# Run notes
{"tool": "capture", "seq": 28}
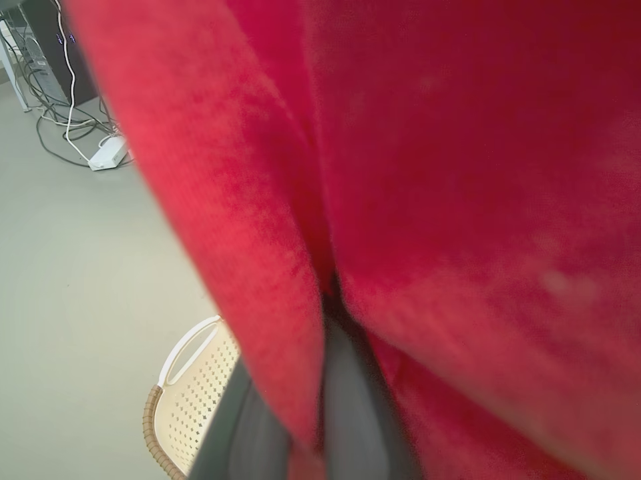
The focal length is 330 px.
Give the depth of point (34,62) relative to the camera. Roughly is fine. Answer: Its depth is about 1.3 metres.
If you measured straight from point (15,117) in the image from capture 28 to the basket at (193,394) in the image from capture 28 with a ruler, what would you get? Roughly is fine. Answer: Roughly 1.8 metres.
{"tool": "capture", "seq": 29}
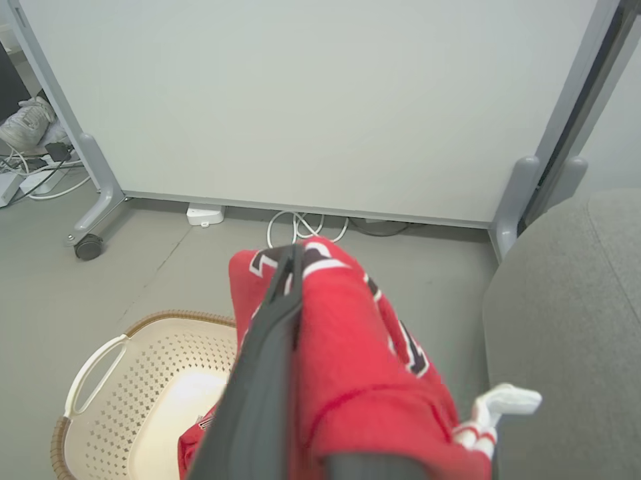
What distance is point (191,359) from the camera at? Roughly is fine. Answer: Roughly 0.5 metres from the viewpoint.
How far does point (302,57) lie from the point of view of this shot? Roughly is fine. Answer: The depth is 0.5 metres.
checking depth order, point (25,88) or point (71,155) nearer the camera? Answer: Closer: point (71,155)
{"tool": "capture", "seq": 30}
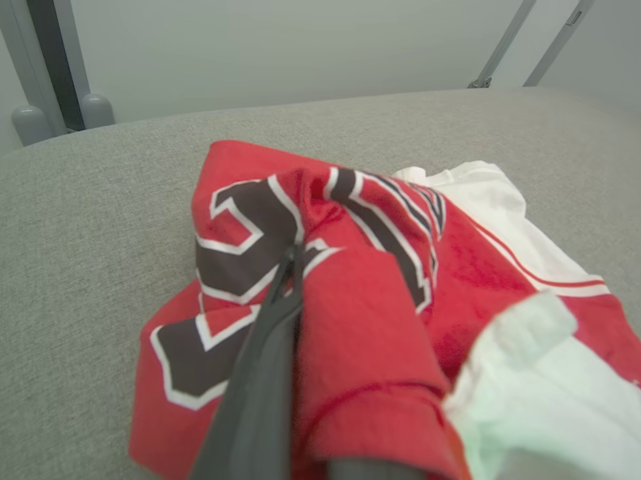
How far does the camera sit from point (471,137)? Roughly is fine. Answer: 0.3 metres from the camera.
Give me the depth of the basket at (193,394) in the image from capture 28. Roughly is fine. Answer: Estimated at 0.5 metres.
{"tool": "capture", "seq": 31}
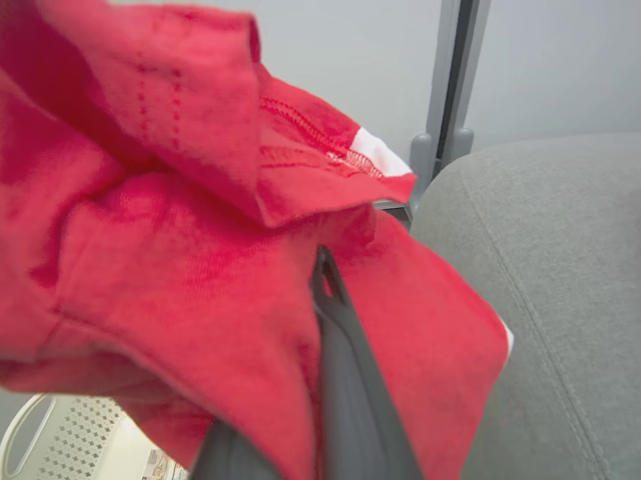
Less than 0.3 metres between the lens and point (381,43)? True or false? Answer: False
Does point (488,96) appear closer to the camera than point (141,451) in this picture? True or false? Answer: False
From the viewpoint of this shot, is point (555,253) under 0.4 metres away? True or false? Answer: True
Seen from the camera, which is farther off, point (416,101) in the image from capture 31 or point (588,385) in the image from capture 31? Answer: That would be point (416,101) in the image from capture 31.
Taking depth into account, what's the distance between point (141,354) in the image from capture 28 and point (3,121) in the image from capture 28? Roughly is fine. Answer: Close to 1.6 metres.
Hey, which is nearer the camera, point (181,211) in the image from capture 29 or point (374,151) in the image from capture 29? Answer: That would be point (374,151) in the image from capture 29.
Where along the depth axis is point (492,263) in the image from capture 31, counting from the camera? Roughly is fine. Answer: It's about 0.3 metres away.
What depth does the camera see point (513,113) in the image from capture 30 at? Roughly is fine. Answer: Its depth is about 0.4 metres.
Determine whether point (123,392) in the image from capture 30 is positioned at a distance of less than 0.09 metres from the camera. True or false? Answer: False
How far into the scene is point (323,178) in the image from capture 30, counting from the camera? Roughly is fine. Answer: 0.1 metres from the camera.
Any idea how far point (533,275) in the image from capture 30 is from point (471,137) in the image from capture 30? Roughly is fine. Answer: I'd say 0.2 metres.
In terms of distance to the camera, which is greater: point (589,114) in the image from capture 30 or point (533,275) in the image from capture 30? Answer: The farther one is point (589,114) in the image from capture 30.
